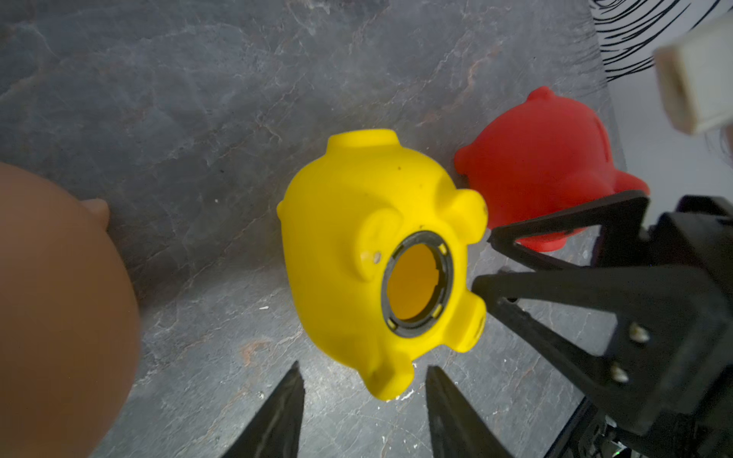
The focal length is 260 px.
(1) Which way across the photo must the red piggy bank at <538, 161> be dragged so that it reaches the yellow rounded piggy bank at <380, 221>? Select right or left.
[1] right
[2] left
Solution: [2]
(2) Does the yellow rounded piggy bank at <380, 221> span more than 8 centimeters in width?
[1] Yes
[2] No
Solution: [1]
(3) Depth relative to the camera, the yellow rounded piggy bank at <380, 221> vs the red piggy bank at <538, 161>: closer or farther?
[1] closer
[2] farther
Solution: [1]
